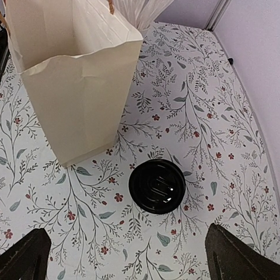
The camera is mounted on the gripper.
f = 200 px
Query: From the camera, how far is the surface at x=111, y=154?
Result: About 39.4 centimeters
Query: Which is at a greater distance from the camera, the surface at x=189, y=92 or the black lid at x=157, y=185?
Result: The surface at x=189, y=92
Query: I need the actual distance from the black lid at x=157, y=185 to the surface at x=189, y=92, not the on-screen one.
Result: About 29.6 centimeters
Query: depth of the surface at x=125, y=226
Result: About 34.6 centimeters
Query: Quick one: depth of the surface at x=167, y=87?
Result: About 49.6 centimeters
